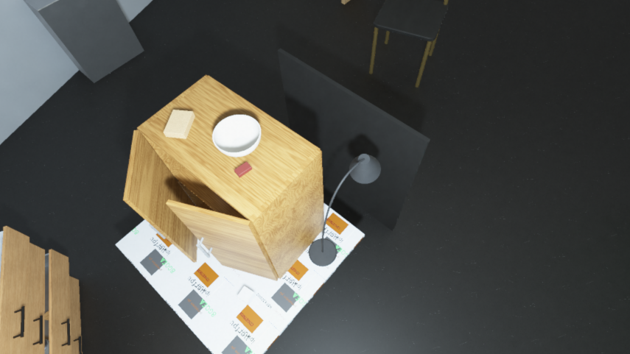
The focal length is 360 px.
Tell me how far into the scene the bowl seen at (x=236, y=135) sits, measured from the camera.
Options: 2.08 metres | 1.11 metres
1.11 metres
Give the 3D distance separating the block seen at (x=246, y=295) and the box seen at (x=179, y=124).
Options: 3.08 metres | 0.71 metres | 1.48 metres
0.71 metres
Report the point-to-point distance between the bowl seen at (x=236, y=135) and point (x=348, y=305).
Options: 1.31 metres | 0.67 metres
1.31 metres
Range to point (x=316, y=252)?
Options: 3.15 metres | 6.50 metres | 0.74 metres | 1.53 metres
1.53 metres
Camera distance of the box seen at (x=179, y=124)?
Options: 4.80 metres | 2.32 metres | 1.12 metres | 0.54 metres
1.12 metres
